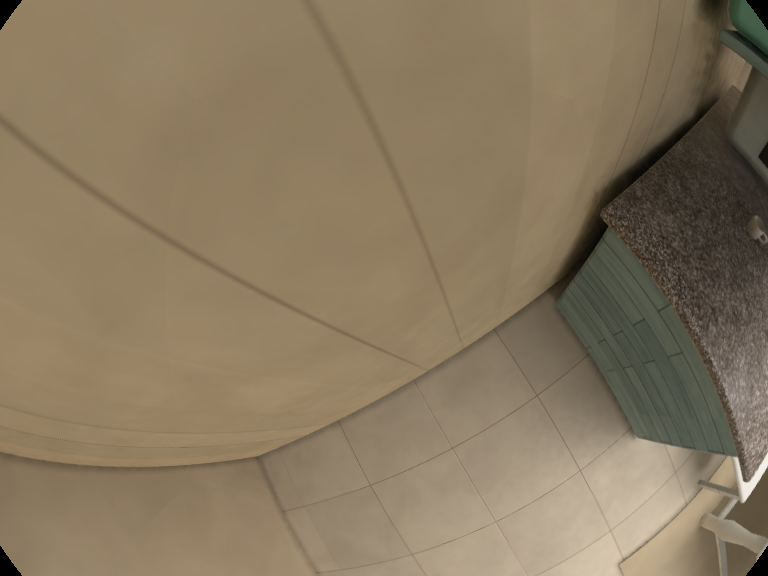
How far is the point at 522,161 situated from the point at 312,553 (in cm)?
223.6

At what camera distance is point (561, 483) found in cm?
98.9

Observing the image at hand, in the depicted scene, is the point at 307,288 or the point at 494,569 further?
the point at 494,569

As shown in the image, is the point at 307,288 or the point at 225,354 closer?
the point at 307,288

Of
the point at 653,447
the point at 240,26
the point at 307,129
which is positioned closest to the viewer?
the point at 240,26

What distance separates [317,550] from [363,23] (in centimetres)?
222.8

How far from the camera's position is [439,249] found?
0.473 m

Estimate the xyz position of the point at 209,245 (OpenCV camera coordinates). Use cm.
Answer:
(-17.9, -4.4, 24.6)

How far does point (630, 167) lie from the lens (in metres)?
0.626

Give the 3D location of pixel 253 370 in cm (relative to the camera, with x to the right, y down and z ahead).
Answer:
(-26.7, 16.8, 51.0)

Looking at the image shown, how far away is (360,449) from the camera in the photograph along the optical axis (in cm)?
141.0

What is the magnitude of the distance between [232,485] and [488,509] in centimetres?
147.8

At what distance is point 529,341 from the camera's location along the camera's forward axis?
1.332 metres

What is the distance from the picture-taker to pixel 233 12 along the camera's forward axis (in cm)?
9.8

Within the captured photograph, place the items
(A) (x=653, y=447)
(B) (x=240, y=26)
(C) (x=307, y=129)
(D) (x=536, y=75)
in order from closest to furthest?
(B) (x=240, y=26), (C) (x=307, y=129), (D) (x=536, y=75), (A) (x=653, y=447)

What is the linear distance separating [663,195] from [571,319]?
834mm

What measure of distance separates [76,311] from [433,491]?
1599mm

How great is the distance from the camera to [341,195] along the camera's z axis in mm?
284

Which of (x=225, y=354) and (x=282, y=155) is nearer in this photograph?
(x=282, y=155)

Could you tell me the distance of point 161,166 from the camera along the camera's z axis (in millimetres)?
158

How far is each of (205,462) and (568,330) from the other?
217.1 centimetres

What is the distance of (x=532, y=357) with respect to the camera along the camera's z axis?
129.8 centimetres

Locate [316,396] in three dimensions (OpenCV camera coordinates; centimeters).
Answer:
(-22.7, 36.4, 87.0)
